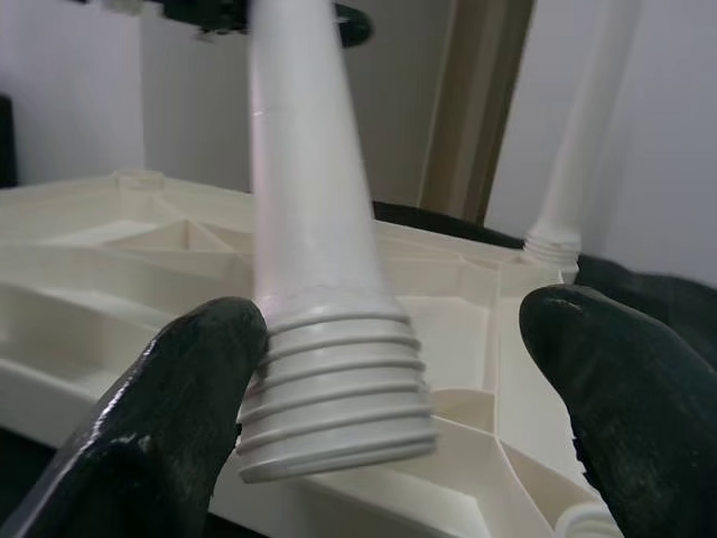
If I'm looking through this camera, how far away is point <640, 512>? 63 millimeters, roughly.
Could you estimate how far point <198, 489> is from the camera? 66 millimeters.
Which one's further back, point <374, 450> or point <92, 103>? It's point <92, 103>.
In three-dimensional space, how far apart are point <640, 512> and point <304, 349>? Approximately 60 millimeters.
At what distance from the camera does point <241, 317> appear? 85 millimeters.
